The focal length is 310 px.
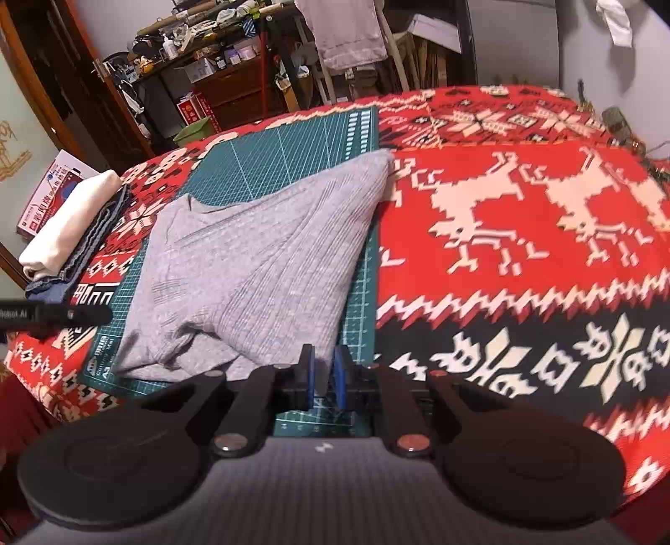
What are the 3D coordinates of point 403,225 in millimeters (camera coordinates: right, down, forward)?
(65, -40, 241)

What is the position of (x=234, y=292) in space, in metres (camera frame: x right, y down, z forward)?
(-0.062, 0.012, 0.213)

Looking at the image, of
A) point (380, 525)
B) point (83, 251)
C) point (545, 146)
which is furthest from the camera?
point (83, 251)

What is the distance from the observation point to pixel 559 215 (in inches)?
7.67

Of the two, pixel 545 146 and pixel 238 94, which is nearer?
pixel 545 146

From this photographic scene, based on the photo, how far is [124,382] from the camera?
0.715 feet

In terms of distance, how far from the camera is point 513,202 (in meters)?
0.219

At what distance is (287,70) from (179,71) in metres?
1.083

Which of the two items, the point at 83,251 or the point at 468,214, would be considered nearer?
the point at 468,214

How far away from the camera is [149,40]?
1.367m

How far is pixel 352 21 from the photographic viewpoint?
2.741ft

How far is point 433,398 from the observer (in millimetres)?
74

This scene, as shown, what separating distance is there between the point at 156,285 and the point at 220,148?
1.050ft

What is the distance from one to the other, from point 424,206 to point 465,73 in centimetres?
150.8

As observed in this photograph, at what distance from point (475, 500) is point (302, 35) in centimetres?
200.1

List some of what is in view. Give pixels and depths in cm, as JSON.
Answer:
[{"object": "green mat", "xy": [289, 143], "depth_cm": 40.6}, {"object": "red blanket", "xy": [503, 260], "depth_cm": 19.0}, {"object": "grey shirt", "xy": [256, 268], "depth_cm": 22.4}]

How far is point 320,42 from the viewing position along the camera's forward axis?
94.2 cm

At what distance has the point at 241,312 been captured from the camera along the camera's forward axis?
0.202 m
